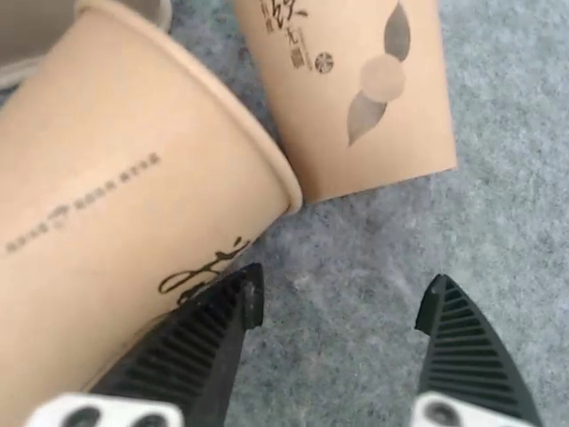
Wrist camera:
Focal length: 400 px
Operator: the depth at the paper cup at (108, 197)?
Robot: 0.079 m
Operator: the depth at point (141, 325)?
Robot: 0.093 m
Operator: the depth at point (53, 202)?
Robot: 0.078 m
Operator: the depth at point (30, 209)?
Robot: 0.077 m
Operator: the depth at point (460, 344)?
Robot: 0.101 m
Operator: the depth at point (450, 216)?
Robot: 0.180 m
